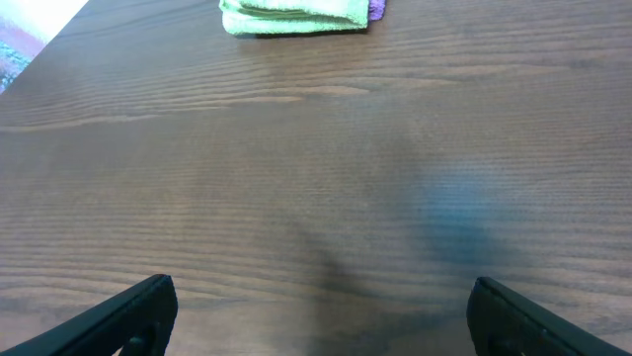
Per the wrist feed, pointing the jaws at the lime-green cloth at pixel (253,16) needs a move up.
Per the wrist feed, pointing the jaws at the lilac cloth at pixel (378,16) needs a move up.
The side of the gripper that the lilac cloth at pixel (378,16) is on is the right.
Horizontally, the lime-green cloth at pixel (253,16) is offset from the gripper to the left.
Counting only the direction the gripper points, the lime-green cloth at pixel (253,16) is ahead of the jaw tips by 314 mm.
The camera sees the lilac cloth at pixel (378,16) at a depth of 340 mm.
